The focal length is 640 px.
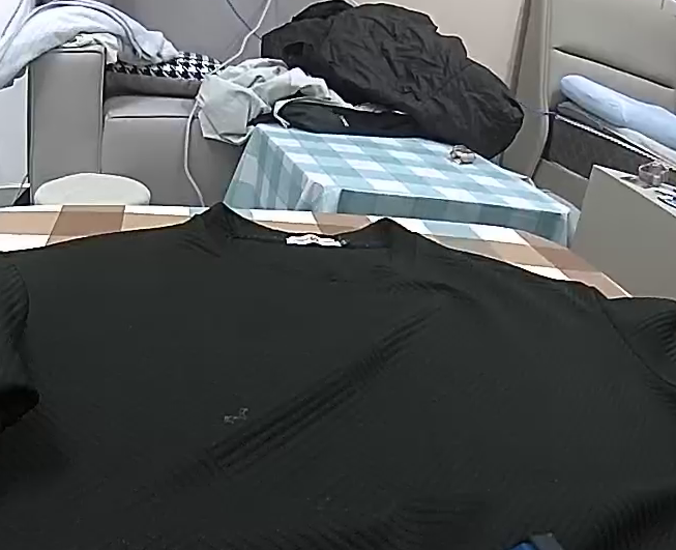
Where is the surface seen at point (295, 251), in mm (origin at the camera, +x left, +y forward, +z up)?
(49, 728, 28)

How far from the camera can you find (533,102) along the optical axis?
303.7cm

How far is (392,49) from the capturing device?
2267 millimetres

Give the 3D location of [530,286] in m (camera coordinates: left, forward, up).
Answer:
(-0.232, 0.735, -0.010)

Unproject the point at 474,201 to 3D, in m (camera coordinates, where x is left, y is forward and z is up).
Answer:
(-0.351, 1.588, 0.191)

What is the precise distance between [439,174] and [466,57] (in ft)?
2.647

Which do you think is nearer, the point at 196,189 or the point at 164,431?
the point at 164,431

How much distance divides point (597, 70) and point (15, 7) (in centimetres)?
279.2

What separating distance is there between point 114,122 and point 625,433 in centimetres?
185.2

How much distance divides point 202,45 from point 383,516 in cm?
256.7

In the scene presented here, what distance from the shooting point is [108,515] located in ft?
1.002

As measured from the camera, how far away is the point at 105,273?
0.588 meters

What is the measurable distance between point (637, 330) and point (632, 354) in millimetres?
58

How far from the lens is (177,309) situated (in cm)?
54.9

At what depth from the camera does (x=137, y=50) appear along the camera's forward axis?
6.749 feet

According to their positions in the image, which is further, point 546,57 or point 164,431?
point 546,57

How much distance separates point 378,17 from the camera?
7.829ft

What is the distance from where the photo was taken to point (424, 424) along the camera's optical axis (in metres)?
0.455

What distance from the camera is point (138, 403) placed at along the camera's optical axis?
41.4 cm

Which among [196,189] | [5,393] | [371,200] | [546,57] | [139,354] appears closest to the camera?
[5,393]

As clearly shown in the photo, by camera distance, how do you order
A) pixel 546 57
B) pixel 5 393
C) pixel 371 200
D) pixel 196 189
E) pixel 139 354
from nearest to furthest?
pixel 5 393
pixel 139 354
pixel 371 200
pixel 196 189
pixel 546 57

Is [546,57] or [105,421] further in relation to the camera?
[546,57]

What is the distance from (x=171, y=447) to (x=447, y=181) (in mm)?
1433
